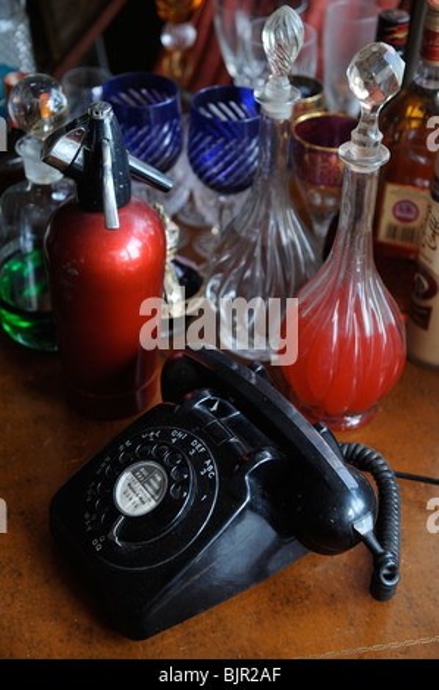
The longest visible dimension of the faceted glass stopper near [281, 62] is 3.6 inches.
To fit around the black rotary telephone, the fingers should spread 7.5 inches.
Taking its longest dimension, the glass carafe near [265, 218] measures about 12.8 inches.
The image puts the crystal decanter with stopper near [353, 278] at a depth of 42.0 inches.
